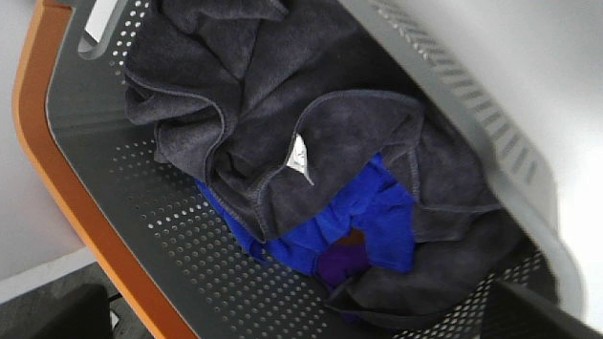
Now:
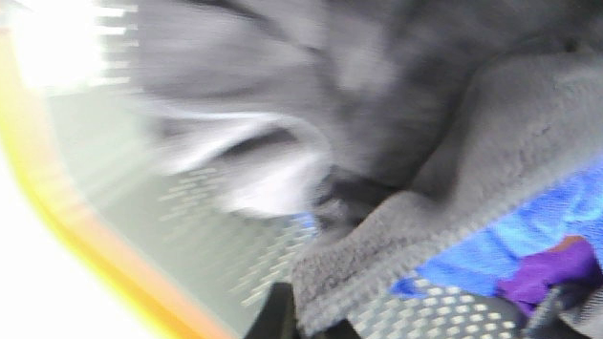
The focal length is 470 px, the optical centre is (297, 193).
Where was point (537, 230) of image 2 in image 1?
[336, 219]
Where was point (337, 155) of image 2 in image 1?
[237, 147]
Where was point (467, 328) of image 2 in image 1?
[289, 292]
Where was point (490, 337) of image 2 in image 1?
[302, 301]
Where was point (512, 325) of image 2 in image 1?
[320, 299]
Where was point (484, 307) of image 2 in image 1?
[305, 284]
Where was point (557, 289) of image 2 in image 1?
[350, 278]
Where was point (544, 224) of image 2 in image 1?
[339, 214]
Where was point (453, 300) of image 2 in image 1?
[287, 274]
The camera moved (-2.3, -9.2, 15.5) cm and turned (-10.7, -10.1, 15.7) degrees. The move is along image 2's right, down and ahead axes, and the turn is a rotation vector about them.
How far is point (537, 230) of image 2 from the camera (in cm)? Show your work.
In image 1: (336, 219)
Lens distortion: small
With the camera's turn undone = (336, 219) rotated by (10.7, 10.1, -15.7) degrees = (415, 107)
Shift in y = 107 - 230 = -123 px
Pixels from centre = 107 - 193 = -86 px
Depth = (focal length * move down - pixels from centre * move ahead) / shift = (470 * (-9.2) - (-86) * 15.5) / (-123) = (-4324 - (-1333)) / (-123) = -2991 / (-123) = 24.3 cm
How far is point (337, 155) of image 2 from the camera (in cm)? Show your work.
In image 1: (237, 147)
Lens distortion: small
With the camera's turn undone = (237, 147) rotated by (10.7, 10.1, -15.7) degrees = (296, 65)
Shift in y = 65 - 155 = -90 px
Pixels from centre = 65 - 193 = -128 px
Depth = (focal length * move down - pixels from centre * move ahead) / shift = (470 * (-9.2) - (-128) * 15.5) / (-90) = (-4324 - (-1984)) / (-90) = -2340 / (-90) = 26.0 cm
